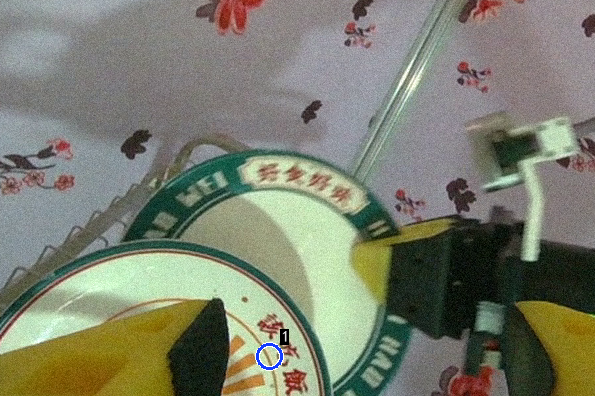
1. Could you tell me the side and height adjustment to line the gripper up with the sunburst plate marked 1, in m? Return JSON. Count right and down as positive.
{"right_m": -0.052, "down_m": 0.168}
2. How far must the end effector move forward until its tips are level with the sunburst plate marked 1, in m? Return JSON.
{"value_m": 0.113}
